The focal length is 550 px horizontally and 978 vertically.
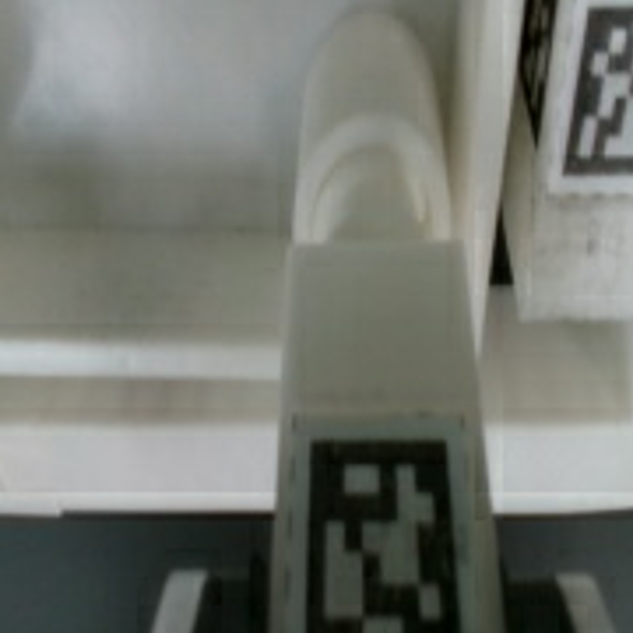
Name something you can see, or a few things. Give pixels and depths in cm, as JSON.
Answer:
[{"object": "tagged leg", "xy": [381, 388], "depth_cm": 8.1}, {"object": "panel", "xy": [117, 318], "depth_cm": 14.3}]

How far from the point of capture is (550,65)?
0.100 m

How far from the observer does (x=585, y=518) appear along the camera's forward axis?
0.634ft

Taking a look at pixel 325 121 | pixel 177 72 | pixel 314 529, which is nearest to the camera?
pixel 314 529

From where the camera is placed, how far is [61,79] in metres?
0.137

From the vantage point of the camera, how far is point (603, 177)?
0.107 metres

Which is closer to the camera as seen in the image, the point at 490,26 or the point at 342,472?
the point at 342,472

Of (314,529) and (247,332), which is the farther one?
(247,332)

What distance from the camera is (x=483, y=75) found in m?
0.108

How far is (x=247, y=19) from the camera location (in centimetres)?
12.8

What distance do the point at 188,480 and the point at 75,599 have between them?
0.361 feet

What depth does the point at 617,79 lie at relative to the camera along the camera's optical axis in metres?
0.099

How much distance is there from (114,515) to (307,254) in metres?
0.145

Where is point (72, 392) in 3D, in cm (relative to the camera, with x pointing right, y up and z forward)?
(-6.4, -1.1, 14.8)

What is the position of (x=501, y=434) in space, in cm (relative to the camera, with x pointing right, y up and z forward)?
(4.5, -1.6, 13.4)

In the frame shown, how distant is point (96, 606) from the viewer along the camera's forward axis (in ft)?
0.764

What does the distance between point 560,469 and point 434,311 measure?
0.071 metres

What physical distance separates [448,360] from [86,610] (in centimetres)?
20.1
